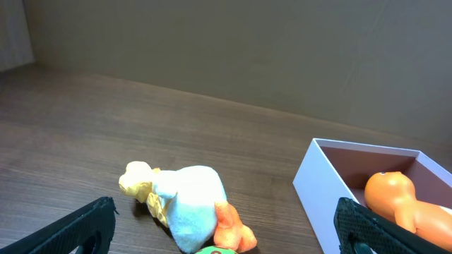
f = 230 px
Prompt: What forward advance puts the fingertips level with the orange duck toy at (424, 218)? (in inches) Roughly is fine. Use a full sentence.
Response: Depth-wise, along the approach, the orange duck toy at (424, 218) lies in front of the fingers by 5 inches.

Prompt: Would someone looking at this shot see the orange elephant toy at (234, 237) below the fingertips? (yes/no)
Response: Yes.

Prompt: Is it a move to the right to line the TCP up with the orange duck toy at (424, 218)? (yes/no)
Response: yes

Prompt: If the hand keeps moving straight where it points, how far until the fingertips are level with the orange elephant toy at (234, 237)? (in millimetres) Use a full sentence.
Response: In the pointing direction, the distance still to close between the jaws and the orange elephant toy at (234, 237) is 95 millimetres.

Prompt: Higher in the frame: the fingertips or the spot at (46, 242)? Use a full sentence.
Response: The fingertips are higher in the frame.

